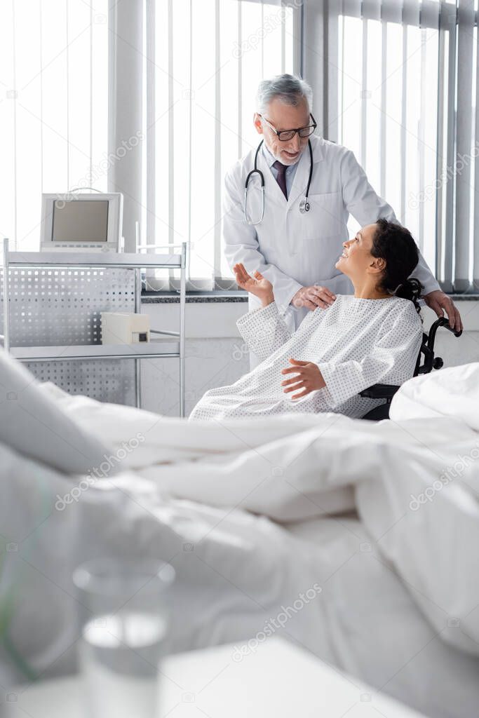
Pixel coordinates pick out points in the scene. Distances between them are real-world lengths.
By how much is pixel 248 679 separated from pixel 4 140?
2.64 meters

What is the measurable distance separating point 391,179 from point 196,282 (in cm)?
111

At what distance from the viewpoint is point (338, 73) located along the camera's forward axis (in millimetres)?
3289

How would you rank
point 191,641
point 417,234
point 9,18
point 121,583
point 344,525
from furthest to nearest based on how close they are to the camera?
point 417,234 > point 9,18 > point 344,525 > point 191,641 > point 121,583

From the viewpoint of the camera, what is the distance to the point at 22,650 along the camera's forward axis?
0.56m

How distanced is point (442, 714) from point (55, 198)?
2.29 m

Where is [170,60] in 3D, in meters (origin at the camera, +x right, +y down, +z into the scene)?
(-0.29, -1.26, 2.98)

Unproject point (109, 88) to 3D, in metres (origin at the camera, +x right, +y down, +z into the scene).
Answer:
(-0.54, -1.12, 2.93)

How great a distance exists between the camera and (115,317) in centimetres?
265

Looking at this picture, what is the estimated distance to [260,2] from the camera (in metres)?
3.12

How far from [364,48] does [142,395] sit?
192cm

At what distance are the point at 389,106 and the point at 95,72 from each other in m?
1.40

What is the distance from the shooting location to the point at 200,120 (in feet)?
9.97

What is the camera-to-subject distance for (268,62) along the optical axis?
314 centimetres

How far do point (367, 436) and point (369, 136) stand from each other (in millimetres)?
2865

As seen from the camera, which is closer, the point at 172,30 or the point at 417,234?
the point at 172,30

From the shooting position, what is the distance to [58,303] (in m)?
2.74

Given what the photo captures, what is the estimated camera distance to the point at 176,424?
0.94m

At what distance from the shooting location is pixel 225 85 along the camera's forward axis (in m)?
3.06

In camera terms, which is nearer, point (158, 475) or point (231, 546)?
point (231, 546)

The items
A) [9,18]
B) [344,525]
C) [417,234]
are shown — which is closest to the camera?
[344,525]

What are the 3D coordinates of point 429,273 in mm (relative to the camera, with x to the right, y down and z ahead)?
(592, -265, 2203)

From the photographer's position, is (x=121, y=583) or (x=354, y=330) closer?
(x=121, y=583)
